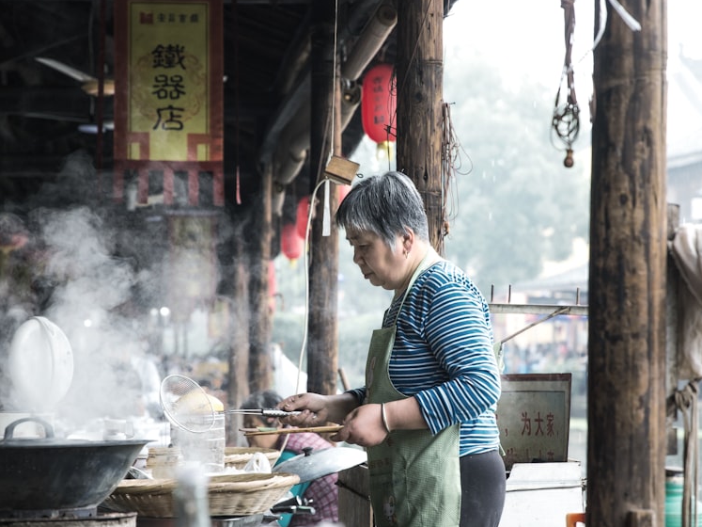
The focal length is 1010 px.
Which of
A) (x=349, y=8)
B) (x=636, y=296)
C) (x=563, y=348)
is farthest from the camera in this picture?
(x=563, y=348)

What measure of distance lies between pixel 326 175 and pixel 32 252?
31.8 feet

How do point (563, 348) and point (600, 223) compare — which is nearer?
point (600, 223)

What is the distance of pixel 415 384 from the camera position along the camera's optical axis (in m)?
3.01

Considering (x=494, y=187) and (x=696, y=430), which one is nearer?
(x=696, y=430)

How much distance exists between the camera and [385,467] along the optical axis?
10.1ft

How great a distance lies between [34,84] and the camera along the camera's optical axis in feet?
38.7

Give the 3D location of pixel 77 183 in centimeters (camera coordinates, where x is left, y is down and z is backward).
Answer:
(423, -124, -1561)

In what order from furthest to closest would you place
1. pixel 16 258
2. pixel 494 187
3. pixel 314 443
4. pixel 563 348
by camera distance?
1. pixel 494 187
2. pixel 563 348
3. pixel 16 258
4. pixel 314 443

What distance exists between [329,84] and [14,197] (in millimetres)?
10941

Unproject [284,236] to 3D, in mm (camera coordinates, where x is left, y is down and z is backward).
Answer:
(997, -400, -15126)

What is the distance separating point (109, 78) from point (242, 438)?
3.93 metres

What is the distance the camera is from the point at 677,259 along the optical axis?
2600mm

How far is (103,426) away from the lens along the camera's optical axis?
5637 mm

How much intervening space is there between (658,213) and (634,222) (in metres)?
0.07

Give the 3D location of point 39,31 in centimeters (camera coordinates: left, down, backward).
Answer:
(344, -255, -1114)

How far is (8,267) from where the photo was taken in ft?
45.8

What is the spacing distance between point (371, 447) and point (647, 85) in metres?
1.35

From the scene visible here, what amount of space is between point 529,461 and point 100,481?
7.87 feet

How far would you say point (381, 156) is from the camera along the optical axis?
8.52m

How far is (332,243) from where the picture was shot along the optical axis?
27.6 feet

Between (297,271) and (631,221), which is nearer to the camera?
(631,221)

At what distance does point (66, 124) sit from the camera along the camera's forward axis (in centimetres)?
1431
